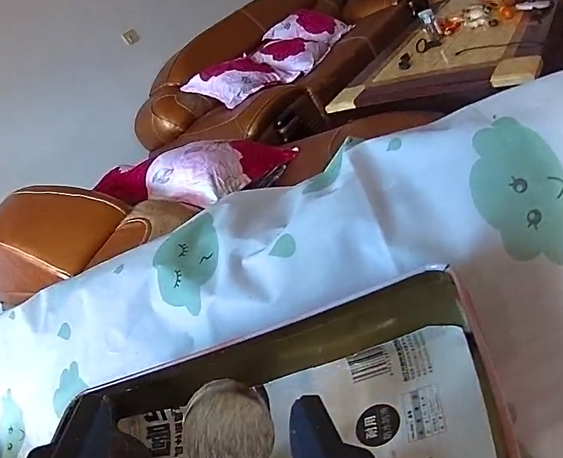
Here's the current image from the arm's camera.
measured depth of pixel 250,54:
104 inches
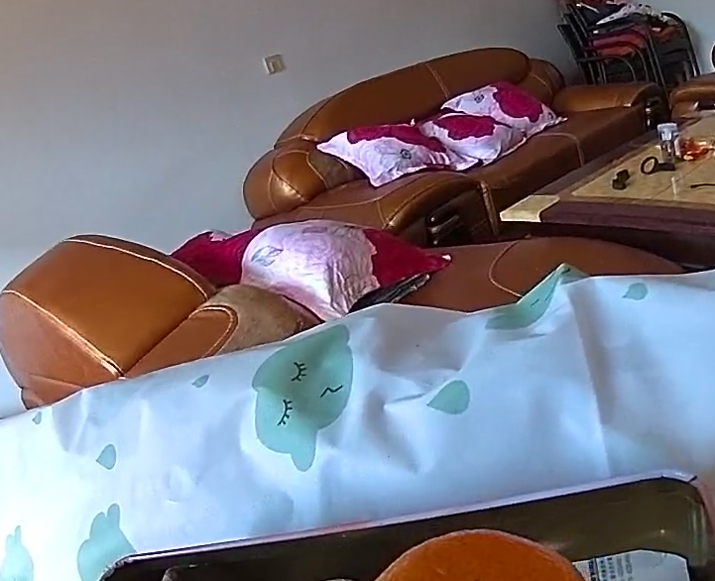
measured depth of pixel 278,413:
9 inches
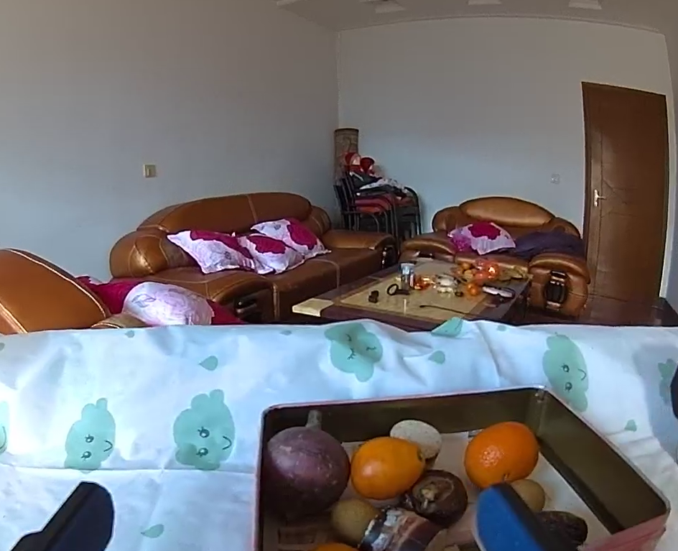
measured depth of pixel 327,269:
112 inches
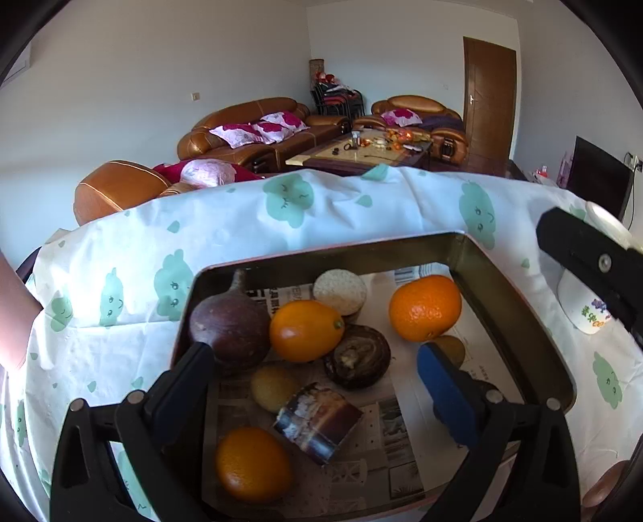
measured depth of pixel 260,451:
3 inches
